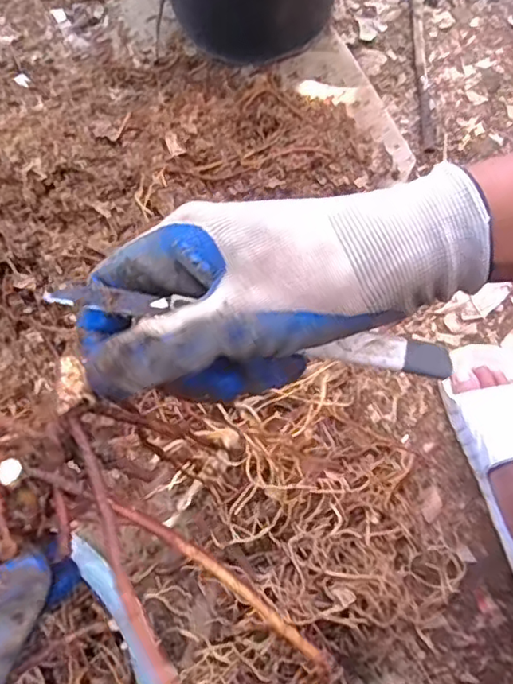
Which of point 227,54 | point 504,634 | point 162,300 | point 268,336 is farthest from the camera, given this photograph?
point 227,54

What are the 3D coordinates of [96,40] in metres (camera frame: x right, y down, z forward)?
(-0.234, -0.445, 0.888)

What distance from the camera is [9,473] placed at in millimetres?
229

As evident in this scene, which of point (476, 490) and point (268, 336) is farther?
point (476, 490)

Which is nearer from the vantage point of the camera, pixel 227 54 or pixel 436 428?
pixel 436 428

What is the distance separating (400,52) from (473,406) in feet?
1.69

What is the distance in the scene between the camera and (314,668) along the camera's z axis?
0.62m

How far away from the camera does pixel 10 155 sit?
68.3cm

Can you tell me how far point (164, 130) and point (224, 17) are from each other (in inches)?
6.76

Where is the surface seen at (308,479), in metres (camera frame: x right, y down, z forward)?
(0.058, 0.149, 0.667)

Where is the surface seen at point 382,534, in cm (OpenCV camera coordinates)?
(13.6, 20.4, 65.4)

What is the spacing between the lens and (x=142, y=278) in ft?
0.82

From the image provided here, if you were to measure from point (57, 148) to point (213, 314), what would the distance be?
21.99 inches

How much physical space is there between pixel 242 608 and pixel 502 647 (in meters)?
0.28

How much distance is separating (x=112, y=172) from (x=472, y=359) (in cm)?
47.7

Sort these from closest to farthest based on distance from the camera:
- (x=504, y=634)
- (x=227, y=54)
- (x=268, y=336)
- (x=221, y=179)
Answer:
(x=268, y=336)
(x=504, y=634)
(x=221, y=179)
(x=227, y=54)

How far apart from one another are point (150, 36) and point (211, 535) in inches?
27.48

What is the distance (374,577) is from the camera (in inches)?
24.41

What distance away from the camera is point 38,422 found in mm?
234

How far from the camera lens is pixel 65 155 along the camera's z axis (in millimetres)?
693

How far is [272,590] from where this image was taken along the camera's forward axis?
0.65 metres

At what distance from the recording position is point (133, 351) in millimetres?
224

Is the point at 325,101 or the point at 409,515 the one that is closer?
the point at 409,515
